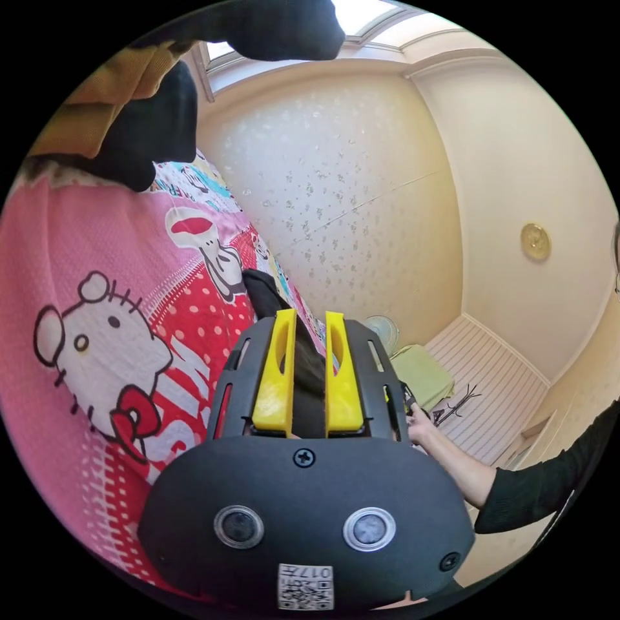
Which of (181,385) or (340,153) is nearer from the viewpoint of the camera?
(181,385)

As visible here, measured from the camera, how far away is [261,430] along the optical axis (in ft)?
0.199

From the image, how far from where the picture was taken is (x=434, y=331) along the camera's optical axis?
2751 mm

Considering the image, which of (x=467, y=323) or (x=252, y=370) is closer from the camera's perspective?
(x=252, y=370)

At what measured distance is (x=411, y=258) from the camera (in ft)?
6.039

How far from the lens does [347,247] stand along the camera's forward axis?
158.5cm

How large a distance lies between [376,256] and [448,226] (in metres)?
1.216

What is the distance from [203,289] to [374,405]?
0.174 meters

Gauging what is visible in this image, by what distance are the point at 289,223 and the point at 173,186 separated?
1.282 metres

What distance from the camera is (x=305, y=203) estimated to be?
1.291 metres

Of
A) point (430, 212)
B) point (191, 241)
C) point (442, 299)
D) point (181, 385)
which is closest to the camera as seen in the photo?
point (181, 385)

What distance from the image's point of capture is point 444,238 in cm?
183.4

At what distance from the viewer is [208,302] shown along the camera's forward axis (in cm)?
15.6

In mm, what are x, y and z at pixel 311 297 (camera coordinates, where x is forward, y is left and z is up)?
(1729, 1, 179)

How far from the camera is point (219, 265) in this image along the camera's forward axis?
9.74 inches

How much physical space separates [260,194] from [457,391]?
337.2 centimetres

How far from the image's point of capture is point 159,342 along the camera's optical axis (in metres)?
0.079

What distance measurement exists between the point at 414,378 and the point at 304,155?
9.191ft

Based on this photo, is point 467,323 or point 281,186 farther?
point 467,323

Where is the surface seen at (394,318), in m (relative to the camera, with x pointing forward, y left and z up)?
(2.231, -1.083, -0.024)

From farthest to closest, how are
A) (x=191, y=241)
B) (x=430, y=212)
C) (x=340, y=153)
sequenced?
(x=430, y=212) → (x=340, y=153) → (x=191, y=241)

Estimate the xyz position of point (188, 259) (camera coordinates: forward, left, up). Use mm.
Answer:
(161, 129, 60)

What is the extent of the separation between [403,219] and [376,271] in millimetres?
627
